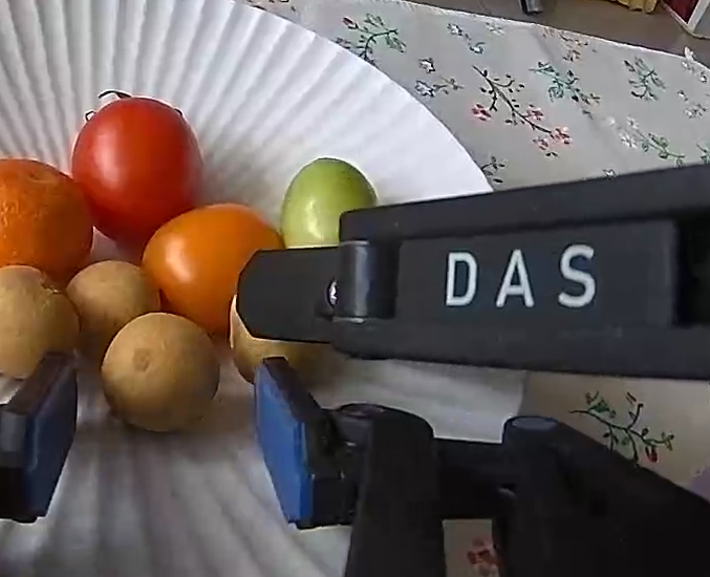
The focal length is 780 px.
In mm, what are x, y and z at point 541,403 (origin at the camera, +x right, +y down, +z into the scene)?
(60, 37, 242)

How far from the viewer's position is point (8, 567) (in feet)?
0.378

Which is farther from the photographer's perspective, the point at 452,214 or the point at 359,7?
the point at 359,7

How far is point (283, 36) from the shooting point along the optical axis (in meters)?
0.251

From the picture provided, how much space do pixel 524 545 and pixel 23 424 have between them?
0.067 meters

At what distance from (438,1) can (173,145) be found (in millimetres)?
1079

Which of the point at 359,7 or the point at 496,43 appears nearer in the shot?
the point at 359,7

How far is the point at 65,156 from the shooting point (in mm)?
218

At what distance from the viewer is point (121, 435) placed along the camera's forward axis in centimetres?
16.4

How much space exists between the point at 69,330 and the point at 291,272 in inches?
2.30

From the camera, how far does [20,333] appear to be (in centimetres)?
15.3

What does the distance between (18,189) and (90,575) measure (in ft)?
0.311

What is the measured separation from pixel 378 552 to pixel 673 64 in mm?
481

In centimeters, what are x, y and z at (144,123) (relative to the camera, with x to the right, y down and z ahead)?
(-5.5, -4.3, 19.5)

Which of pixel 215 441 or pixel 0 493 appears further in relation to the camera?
pixel 215 441

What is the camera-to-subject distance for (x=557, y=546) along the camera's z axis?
74 millimetres

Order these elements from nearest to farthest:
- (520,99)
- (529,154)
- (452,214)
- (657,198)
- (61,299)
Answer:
(657,198), (452,214), (61,299), (529,154), (520,99)

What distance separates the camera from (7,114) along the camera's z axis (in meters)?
0.212

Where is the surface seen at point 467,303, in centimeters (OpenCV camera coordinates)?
(1.2, 0.2, 8.4)

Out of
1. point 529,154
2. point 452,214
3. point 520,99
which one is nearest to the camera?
point 452,214

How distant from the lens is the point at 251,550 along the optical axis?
139 millimetres

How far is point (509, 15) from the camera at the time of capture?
124.0 cm

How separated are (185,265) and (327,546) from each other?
0.259ft
